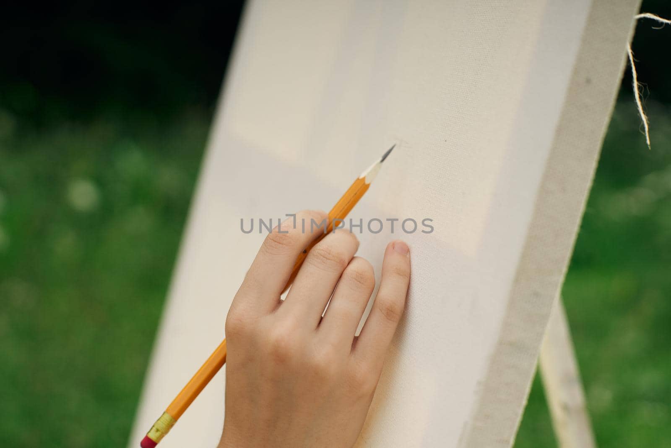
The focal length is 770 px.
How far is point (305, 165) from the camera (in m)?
0.440
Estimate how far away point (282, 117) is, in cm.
48.3
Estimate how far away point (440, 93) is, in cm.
32.3
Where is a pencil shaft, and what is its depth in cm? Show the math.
Pixel: (198, 381)
Opposite edges: (171, 416), (225, 340)
Span in pixels = sqrt((225 - 171)**2 + (416 - 340)**2) = 93 px
True span ~ 4.3 cm
Distance from the camera = focal length * true span / span in pixels = 770 * 4.3 / 93 = 35.6 cm
